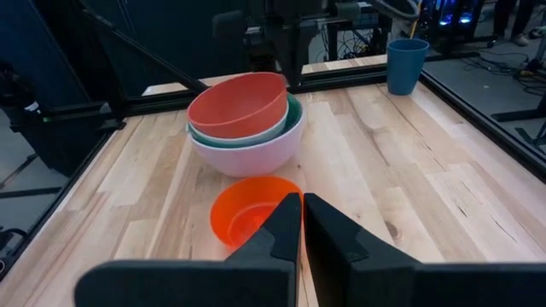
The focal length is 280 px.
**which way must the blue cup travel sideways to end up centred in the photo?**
left

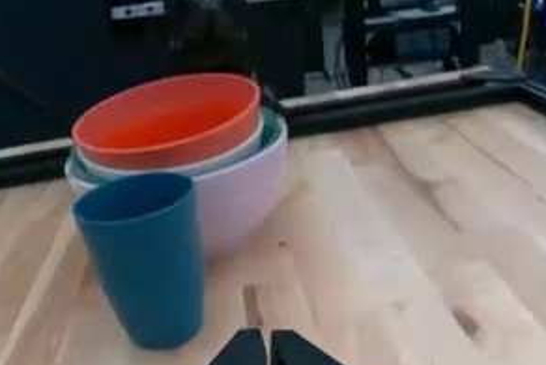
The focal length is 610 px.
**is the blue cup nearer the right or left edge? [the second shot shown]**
left

